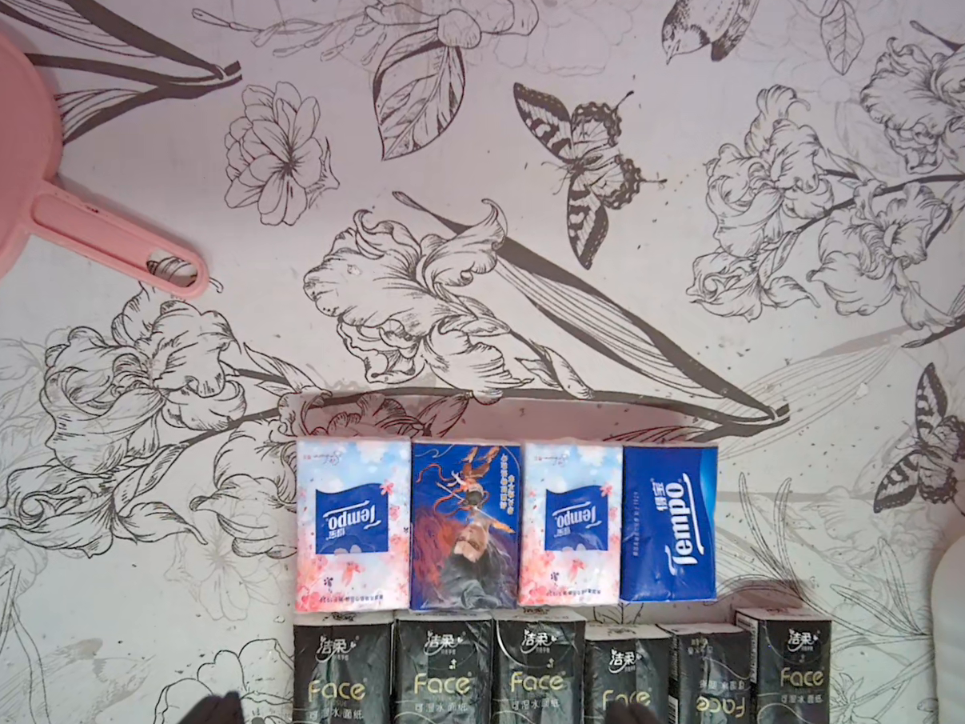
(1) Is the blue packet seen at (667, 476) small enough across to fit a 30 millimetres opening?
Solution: no
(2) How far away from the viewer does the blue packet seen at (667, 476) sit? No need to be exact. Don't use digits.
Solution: two hundred sixty-five millimetres
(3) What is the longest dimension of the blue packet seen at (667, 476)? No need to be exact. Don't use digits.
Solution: seventy-one millimetres
